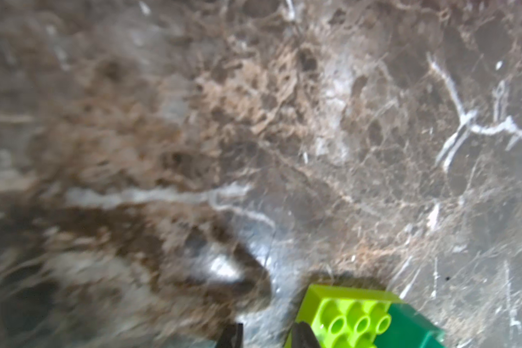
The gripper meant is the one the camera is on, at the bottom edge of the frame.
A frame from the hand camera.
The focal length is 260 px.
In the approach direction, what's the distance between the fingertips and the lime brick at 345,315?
Roughly 1.5 cm ahead of the tips.
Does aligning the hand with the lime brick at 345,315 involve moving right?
Yep.
